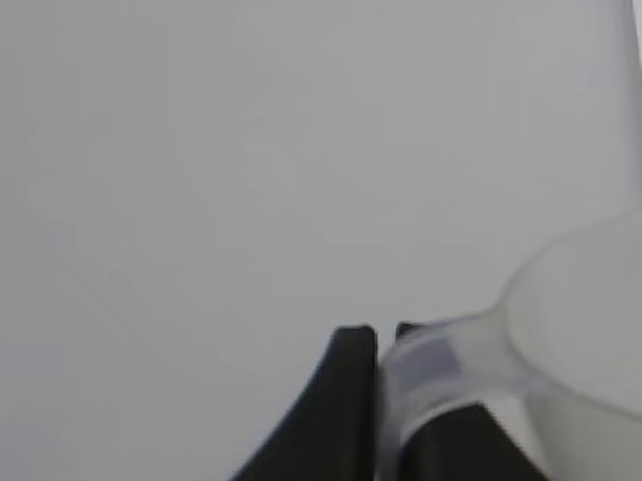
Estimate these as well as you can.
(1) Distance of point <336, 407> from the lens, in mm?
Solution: Maybe 96 mm.
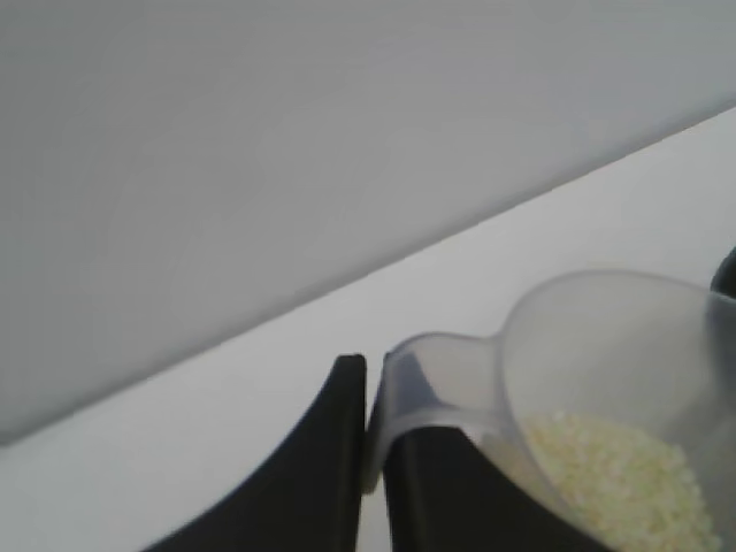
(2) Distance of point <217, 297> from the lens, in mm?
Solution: Maybe 397 mm.
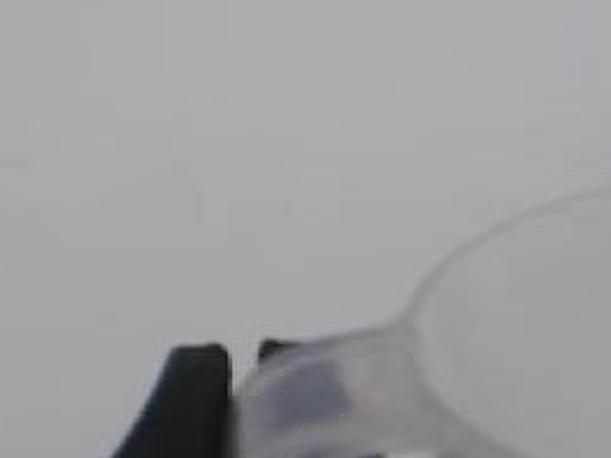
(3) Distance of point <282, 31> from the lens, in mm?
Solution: Maybe 585 mm.
